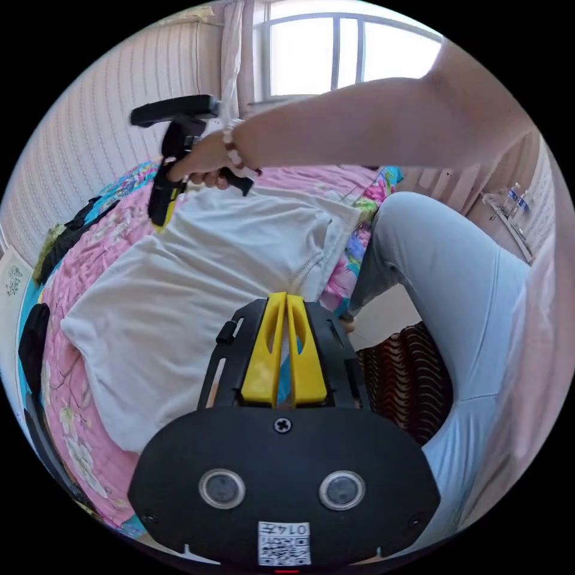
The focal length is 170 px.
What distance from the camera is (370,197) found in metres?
0.475

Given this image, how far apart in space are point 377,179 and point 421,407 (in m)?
0.775

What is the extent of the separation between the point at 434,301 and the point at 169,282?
1.680 feet

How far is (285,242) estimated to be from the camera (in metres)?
0.312

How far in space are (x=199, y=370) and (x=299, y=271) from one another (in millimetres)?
219

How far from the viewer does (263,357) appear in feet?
0.251

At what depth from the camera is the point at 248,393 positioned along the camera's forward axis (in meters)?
0.061

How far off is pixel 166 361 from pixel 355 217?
1.602 ft

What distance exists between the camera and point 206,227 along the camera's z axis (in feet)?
1.078

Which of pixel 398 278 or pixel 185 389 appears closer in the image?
pixel 185 389

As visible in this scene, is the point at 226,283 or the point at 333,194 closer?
the point at 226,283

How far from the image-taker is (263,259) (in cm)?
28.2

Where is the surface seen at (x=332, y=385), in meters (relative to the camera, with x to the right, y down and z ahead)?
(0.018, 0.039, 0.064)

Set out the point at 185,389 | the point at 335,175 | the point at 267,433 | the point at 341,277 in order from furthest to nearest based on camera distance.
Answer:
the point at 335,175 → the point at 341,277 → the point at 185,389 → the point at 267,433

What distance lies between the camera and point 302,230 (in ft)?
1.101

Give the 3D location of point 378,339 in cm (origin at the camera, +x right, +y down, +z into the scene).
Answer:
(54.2, 28.0, 92.8)

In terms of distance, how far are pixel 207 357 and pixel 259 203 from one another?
359 millimetres

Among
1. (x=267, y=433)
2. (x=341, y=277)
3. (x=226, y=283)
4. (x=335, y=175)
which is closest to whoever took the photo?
(x=267, y=433)

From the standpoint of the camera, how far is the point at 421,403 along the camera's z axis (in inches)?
9.39

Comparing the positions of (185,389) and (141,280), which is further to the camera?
(141,280)

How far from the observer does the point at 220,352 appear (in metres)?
0.077

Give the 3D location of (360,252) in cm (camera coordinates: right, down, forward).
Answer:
(17.8, -10.2, 39.6)

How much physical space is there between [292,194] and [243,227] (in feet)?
0.604
